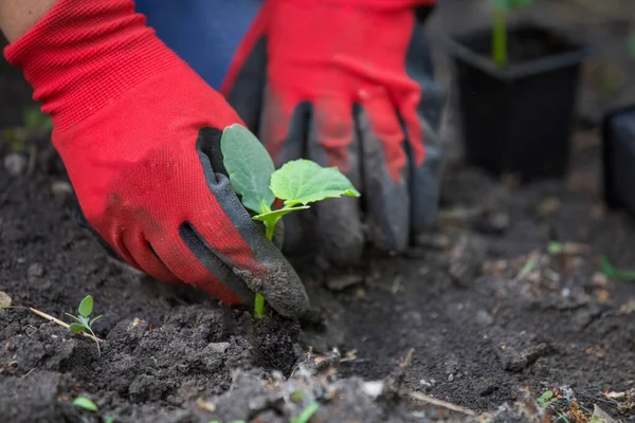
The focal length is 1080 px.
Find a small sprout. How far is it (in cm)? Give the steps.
Pixel: (275, 183)
Edges: (220, 145), (358, 196)
Span in pixels = sqrt((358 - 220)^2 + (196 - 145)^2) = 147 px
Real span ≈ 7.1 cm
Distance = focal length * real span / span in pixels = 1080 * 7.1 / 147 = 52.2 cm
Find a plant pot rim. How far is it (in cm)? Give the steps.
Pixel: (520, 69)
Edges: (445, 49), (588, 55)
Span in pixels = sqrt((588 - 445)^2 + (55 - 49)^2) = 143 px
Real span ≈ 10.0 cm
Distance = focal length * real span / span in pixels = 1080 * 10.0 / 143 = 75.5 cm
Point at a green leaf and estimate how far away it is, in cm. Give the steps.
Pixel: (309, 183)
Edges: (271, 181), (359, 192)
Span in pixels = sqrt((359 - 271)^2 + (192 - 181)^2) = 89 px
Real span ≈ 4.2 cm
Distance = focal length * real span / span in pixels = 1080 * 4.2 / 89 = 51.0 cm
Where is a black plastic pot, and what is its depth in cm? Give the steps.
Pixel: (518, 99)
Edges: (513, 28), (524, 180)
Span in pixels = sqrt((524 - 513)^2 + (180 - 28)^2) = 152 px
Real span ≈ 11.0 cm
Distance = focal length * real span / span in pixels = 1080 * 11.0 / 152 = 78.2 cm
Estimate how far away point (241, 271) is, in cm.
52.6
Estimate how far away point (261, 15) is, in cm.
67.6
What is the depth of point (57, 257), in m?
0.577
